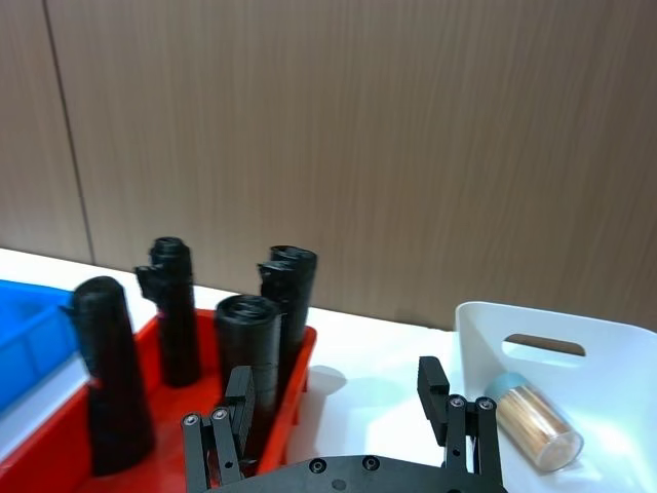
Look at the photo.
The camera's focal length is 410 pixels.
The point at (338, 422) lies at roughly 40.8 centimeters from the camera.
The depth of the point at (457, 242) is 51.7 centimeters.
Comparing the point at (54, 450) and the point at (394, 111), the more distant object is the point at (394, 111).
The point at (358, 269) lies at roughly 56.9 centimeters from the camera.
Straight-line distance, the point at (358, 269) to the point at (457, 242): 13.8 centimeters.
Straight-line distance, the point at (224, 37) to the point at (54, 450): 46.5 centimeters.
